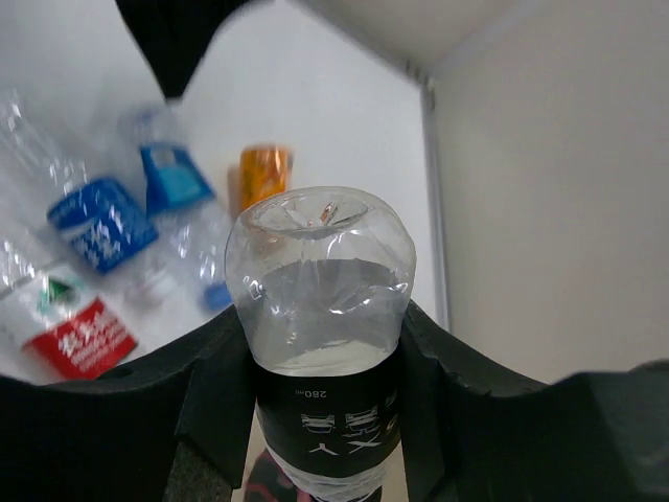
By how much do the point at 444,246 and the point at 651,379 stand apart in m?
0.73

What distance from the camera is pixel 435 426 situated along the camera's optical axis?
0.07 m

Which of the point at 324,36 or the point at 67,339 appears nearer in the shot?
the point at 67,339

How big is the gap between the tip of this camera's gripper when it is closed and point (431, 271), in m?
0.57

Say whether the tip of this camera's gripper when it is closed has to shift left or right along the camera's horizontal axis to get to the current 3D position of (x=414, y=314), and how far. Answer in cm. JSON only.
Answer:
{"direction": "right", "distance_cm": 2.6}

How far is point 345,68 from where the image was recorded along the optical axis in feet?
2.28

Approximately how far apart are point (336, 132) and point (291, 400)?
0.57 m

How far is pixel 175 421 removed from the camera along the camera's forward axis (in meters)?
0.07

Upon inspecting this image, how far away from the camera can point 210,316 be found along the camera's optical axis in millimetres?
433

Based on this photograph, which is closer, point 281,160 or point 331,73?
point 281,160

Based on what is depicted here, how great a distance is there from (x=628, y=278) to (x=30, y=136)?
2.233 feet

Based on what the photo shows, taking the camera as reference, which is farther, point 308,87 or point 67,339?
point 308,87

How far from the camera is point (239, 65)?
1.798ft

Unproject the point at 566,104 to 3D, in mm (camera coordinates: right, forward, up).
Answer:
(354, 647, 229)

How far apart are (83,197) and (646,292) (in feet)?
2.03

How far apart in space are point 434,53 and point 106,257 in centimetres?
78.1

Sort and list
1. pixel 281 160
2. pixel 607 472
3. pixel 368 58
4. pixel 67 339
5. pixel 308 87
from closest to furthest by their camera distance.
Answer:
pixel 607 472 → pixel 67 339 → pixel 281 160 → pixel 308 87 → pixel 368 58

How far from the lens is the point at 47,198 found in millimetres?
364

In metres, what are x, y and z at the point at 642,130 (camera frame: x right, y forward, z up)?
(0.404, 0.549, 0.160)

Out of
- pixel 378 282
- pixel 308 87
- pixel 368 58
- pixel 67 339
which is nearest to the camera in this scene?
pixel 378 282

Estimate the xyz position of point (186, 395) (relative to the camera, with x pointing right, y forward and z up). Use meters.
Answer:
(-0.028, 0.072, -0.026)

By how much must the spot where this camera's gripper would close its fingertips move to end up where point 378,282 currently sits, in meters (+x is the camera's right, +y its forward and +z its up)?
(0.016, -0.035, 0.009)

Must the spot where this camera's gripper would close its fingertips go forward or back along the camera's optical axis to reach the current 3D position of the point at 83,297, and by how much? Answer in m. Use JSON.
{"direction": "forward", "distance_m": 0.166}

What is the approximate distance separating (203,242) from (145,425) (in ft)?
1.27

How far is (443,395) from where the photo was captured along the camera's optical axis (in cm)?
6.7

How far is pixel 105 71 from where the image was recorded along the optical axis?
42.9 centimetres

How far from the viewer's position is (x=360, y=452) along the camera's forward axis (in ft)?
0.38
